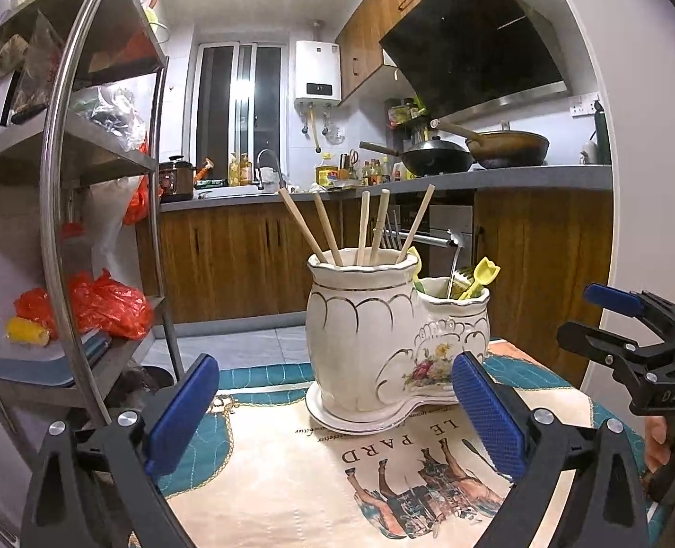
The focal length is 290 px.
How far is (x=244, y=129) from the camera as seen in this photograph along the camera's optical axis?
202.6 cm

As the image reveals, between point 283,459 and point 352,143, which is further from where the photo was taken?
point 352,143

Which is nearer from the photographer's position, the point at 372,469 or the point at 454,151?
the point at 372,469

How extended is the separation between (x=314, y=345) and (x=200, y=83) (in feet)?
8.262

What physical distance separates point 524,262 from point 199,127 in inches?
91.22

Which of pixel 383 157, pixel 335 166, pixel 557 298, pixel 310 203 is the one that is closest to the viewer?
pixel 557 298

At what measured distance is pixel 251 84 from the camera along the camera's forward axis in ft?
6.416

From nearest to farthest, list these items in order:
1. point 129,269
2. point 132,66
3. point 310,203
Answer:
point 132,66, point 129,269, point 310,203

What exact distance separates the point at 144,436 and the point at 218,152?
7.714ft

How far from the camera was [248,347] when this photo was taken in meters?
1.475

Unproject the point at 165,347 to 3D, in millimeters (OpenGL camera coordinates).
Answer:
(-975, -417, -1409)

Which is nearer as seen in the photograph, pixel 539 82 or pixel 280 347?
pixel 539 82

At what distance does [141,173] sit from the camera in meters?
0.712

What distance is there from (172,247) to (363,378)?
61.12 inches

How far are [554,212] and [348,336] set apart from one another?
523mm

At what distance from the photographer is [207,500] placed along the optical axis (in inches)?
5.65

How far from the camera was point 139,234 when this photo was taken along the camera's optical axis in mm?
1346

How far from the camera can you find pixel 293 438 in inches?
8.77

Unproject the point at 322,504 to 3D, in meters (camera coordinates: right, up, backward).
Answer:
(-0.010, -0.158, -0.154)

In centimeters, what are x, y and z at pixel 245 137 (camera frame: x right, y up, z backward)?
(-72.4, 108.2, -204.2)

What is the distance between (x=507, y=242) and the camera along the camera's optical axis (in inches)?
23.21

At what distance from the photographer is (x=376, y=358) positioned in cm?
19.4

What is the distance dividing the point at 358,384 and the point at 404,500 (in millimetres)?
96
